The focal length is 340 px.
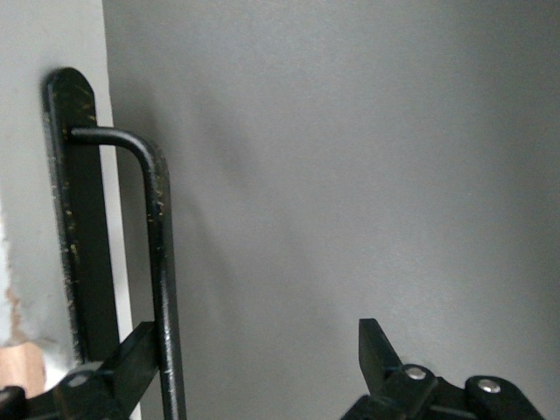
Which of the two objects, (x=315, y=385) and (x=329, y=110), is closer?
(x=329, y=110)

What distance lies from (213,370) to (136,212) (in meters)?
0.161

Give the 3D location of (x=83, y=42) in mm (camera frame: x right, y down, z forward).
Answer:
(-87, -75, 146)

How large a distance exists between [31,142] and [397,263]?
26.7 centimetres

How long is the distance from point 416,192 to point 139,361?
238 mm

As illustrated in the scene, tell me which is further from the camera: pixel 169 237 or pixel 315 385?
pixel 315 385

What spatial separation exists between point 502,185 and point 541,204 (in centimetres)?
3.9

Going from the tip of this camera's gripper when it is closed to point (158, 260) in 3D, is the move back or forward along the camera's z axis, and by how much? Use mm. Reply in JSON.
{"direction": "back", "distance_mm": 34}

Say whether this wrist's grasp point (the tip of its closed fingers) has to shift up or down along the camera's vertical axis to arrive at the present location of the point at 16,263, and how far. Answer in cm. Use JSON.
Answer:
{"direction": "up", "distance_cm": 4.5}

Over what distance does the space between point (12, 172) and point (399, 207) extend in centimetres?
25.5

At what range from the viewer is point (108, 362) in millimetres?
117

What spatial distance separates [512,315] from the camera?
30.5 centimetres

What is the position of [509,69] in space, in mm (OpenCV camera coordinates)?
(179, -114, 265)

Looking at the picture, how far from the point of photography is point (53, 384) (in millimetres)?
128

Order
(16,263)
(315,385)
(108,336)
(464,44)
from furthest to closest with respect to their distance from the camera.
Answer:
(315,385) → (464,44) → (108,336) → (16,263)

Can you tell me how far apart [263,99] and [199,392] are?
10.65 inches

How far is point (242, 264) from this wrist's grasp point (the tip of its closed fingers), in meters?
0.132

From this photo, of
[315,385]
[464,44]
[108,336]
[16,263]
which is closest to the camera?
[16,263]

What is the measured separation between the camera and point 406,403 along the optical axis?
0.088 m

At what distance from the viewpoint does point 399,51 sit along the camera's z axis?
26.1 centimetres

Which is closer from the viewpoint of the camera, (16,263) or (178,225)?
(16,263)

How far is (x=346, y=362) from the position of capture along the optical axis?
313mm

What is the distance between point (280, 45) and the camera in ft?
0.850

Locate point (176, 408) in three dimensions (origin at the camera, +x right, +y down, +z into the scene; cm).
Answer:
(-4.5, 8.3, 14.3)

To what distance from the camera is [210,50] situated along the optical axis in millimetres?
259

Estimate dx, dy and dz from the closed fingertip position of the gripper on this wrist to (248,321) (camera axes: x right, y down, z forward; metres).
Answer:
(-0.020, 0.034, 0.139)

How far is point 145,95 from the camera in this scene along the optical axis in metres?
0.265
